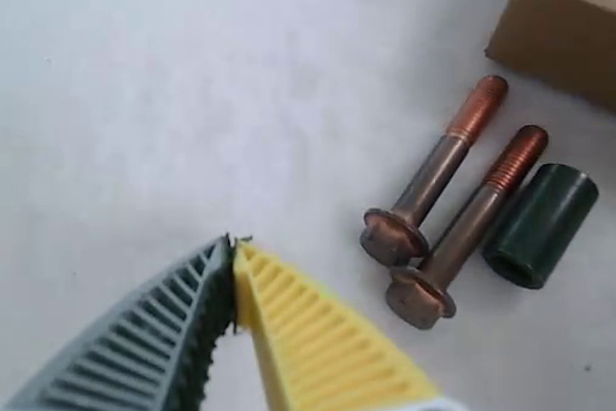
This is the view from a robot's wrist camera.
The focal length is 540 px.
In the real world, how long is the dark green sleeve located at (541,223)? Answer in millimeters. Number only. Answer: 37
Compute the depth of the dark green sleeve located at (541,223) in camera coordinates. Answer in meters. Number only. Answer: 0.148
